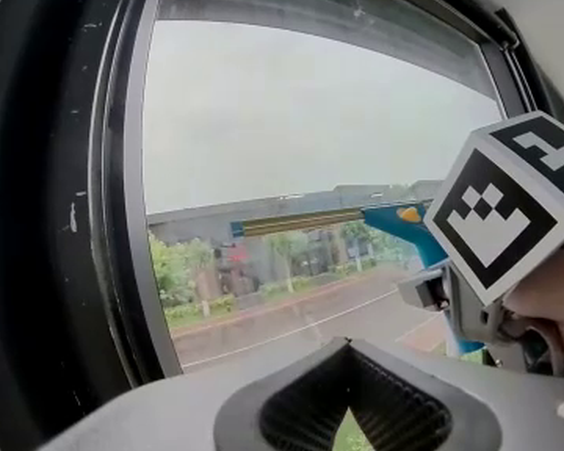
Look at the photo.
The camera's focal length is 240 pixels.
distance from camera to the surface at x=315, y=102 (centimetres) = 28.2
the surface at x=218, y=24 compared to the surface at x=448, y=223, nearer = surface at x=448, y=223
which nearer the surface at x=339, y=185 vs the surface at x=436, y=359 = surface at x=436, y=359
camera-to-surface at x=398, y=126 distance (centimetres) = 31.7
camera range to the surface at x=384, y=46 (centimetres) = 32.1
true distance the surface at x=218, y=24 to the surface at x=448, y=223 (centimetres) = 33.8
true distance the surface at x=398, y=126 to the surface at x=436, y=359 (centimetres) = 34.5
